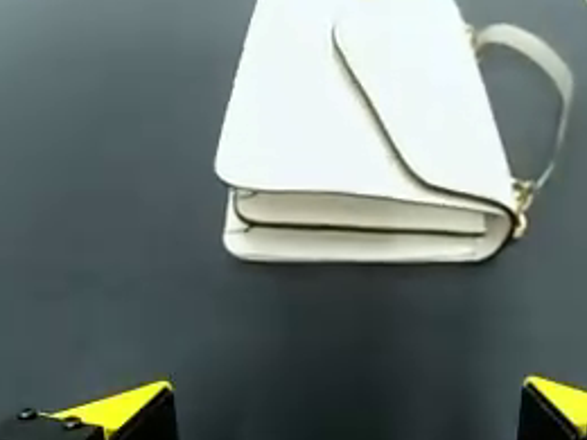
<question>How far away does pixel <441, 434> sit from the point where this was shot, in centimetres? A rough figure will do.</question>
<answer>It's 18 centimetres away.</answer>
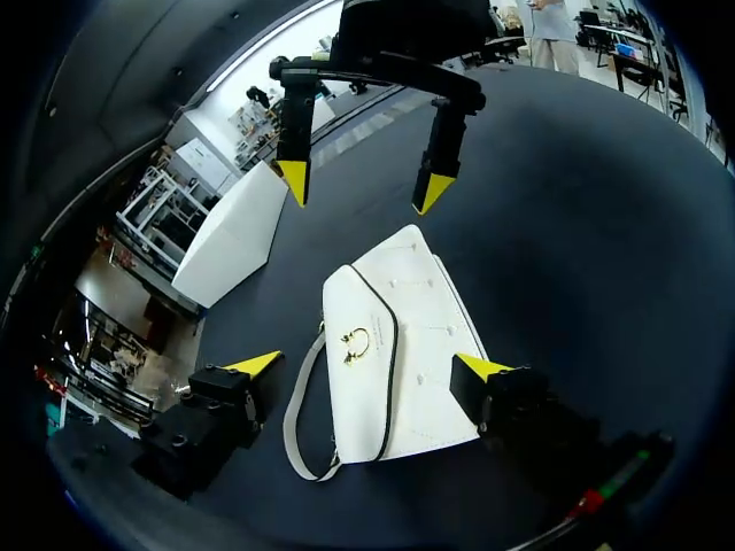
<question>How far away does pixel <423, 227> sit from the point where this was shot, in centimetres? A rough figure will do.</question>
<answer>It's 33 centimetres away.</answer>
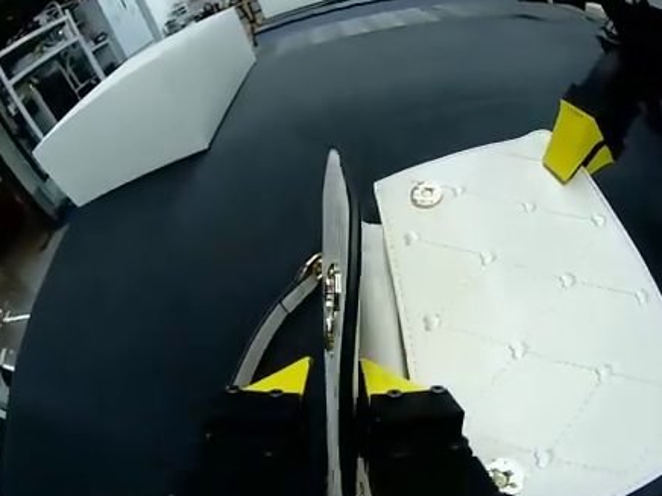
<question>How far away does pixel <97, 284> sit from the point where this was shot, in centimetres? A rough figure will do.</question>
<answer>It's 29 centimetres away.</answer>
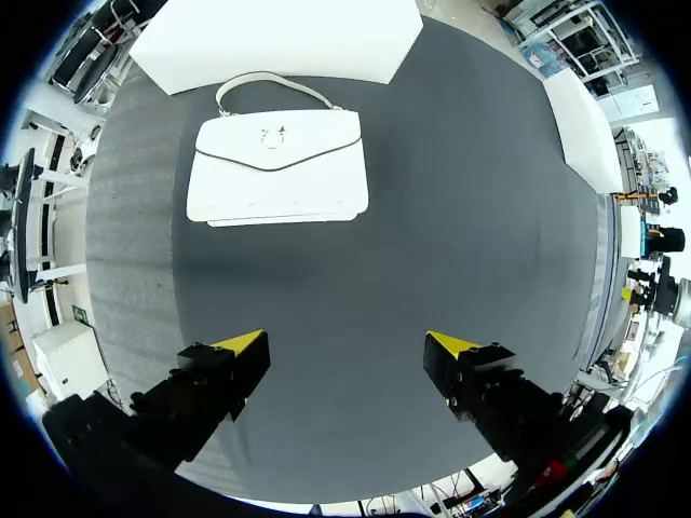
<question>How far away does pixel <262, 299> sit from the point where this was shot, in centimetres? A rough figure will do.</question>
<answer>It's 29 centimetres away.</answer>
